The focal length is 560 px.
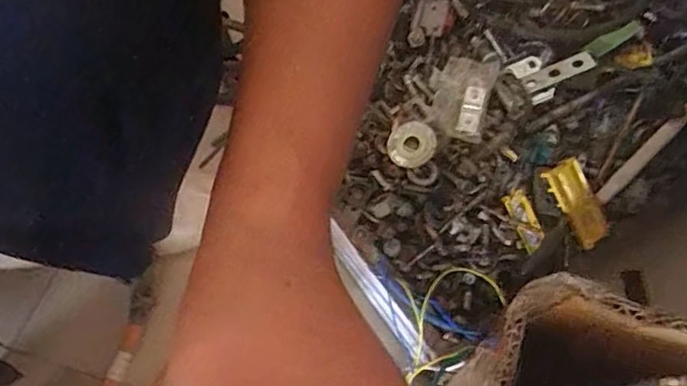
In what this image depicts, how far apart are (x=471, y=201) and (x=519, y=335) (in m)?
0.319

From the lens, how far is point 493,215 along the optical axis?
527 millimetres

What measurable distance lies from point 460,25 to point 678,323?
0.431m

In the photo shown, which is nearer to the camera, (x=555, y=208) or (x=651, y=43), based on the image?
(x=555, y=208)

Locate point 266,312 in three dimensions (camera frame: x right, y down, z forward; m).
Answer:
(-0.021, 0.033, 0.156)

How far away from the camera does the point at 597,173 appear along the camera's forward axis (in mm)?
524

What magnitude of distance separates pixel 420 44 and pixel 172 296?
360 millimetres

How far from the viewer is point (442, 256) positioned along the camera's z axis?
0.509 m

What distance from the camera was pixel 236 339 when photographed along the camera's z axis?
0.149m

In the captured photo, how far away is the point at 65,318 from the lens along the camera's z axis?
55.9 cm

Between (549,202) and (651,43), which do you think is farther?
(651,43)

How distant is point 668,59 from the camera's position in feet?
1.829

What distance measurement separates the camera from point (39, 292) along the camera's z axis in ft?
1.832

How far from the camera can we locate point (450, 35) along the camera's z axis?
0.593 metres

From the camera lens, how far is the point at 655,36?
580mm

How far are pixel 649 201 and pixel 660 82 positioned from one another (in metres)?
0.120

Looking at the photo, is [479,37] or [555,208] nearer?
[555,208]

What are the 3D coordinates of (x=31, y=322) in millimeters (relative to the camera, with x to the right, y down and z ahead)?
(-295, 124, 556)

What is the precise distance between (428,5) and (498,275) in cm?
29.0

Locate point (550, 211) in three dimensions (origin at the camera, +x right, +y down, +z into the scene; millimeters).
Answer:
(195, 18, 517)

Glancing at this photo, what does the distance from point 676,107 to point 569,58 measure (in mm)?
116
